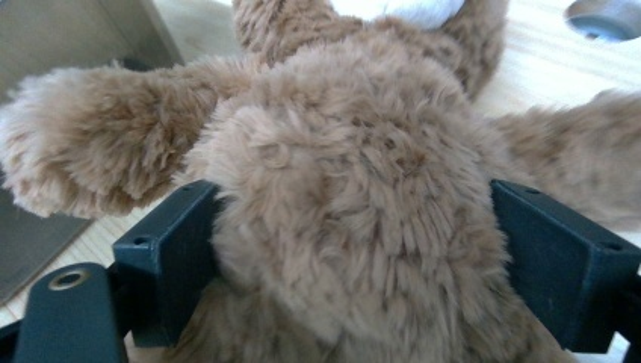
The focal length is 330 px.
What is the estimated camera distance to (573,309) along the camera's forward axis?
0.209ft

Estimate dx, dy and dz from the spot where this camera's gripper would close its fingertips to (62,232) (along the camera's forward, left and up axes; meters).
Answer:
(0.092, 0.170, -0.025)

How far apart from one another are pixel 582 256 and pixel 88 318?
0.087 metres

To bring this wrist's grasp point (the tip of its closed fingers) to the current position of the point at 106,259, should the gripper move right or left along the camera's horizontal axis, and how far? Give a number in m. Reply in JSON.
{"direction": "left", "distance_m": 0.132}

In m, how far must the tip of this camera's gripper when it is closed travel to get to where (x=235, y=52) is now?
0.207

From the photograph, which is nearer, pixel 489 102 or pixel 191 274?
pixel 191 274

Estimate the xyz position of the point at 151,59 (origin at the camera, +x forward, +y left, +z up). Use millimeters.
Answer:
(281, 145, 105)

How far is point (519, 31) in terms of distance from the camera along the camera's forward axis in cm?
23.3

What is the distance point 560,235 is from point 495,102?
0.165 m

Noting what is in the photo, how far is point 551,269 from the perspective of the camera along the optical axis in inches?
2.71

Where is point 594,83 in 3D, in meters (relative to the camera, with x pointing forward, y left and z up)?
(0.202, -0.170, 0.060)

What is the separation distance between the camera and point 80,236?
0.199 m

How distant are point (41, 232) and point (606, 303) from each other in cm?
27.1

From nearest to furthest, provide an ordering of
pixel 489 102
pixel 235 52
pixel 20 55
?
pixel 489 102, pixel 235 52, pixel 20 55

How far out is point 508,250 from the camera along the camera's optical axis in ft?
0.261

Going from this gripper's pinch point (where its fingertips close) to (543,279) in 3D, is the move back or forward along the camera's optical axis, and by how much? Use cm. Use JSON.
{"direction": "back", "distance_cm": 4.2}

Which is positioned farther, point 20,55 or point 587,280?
point 20,55

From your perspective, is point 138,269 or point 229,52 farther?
point 229,52

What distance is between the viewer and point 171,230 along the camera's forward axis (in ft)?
0.212

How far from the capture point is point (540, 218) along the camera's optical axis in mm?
72

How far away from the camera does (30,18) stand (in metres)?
0.311

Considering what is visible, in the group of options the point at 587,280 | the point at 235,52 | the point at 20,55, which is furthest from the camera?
the point at 20,55

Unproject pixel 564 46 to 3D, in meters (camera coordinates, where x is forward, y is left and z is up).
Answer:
(0.220, -0.165, 0.091)

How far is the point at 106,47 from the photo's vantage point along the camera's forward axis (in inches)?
11.83

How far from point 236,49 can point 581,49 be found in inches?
9.80
